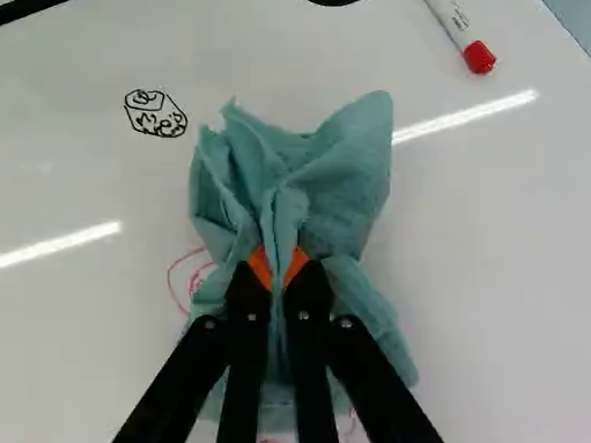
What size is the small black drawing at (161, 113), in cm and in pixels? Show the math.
Real span ≈ 6.1 cm
Edges: (126, 111), (186, 115)
Span in the image = sqrt((186 - 126)^2 + (115 - 111)^2) = 60 px
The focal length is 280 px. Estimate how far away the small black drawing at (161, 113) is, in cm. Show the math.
Distance from the camera = focal length * real span / span in the image = 280 * 6.1 / 60 = 28.5 cm
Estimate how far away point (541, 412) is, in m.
0.179
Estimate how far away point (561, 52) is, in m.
0.256
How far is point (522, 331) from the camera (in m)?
0.194
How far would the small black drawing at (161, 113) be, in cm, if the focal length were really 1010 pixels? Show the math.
Distance from the camera = focal length * real span / span in the image = 1010 * 6.1 / 60 = 102.7 cm
